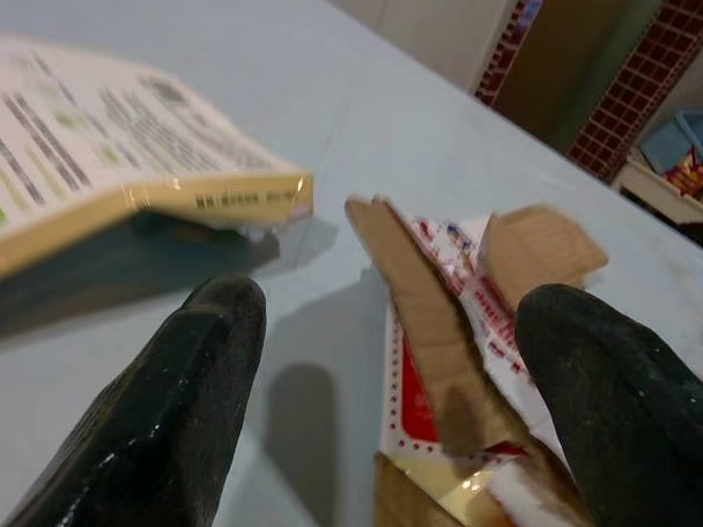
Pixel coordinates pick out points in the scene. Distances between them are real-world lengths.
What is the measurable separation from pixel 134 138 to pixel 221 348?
0.354 feet

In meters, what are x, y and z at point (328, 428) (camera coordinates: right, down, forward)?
(-0.006, 0.045, 0.128)

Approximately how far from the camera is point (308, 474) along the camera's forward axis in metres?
0.116

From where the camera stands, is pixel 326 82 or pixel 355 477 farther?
pixel 326 82

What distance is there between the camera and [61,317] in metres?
0.132

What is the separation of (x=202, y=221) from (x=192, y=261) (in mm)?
27

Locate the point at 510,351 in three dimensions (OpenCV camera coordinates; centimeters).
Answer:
(4.9, 2.7, 14.2)

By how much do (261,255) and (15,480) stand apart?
0.325ft

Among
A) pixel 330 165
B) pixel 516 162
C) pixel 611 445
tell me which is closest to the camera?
pixel 611 445

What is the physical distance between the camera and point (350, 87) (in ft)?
1.213

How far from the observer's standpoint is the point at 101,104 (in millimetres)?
162

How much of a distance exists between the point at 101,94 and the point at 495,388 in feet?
0.543

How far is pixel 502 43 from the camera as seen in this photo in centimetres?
95.0

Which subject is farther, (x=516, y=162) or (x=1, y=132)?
(x=516, y=162)

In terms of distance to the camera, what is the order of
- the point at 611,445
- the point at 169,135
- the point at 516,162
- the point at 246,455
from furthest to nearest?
the point at 516,162 → the point at 169,135 → the point at 246,455 → the point at 611,445

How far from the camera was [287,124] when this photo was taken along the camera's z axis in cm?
27.7

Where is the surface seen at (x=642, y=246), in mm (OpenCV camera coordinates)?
(188, -11, 298)

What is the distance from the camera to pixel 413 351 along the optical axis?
0.365 feet

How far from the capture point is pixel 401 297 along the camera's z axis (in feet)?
0.378

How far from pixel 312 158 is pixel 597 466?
0.207m

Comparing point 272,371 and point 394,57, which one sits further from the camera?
point 394,57

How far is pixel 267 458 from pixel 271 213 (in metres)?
0.078

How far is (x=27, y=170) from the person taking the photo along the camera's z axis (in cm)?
12.5
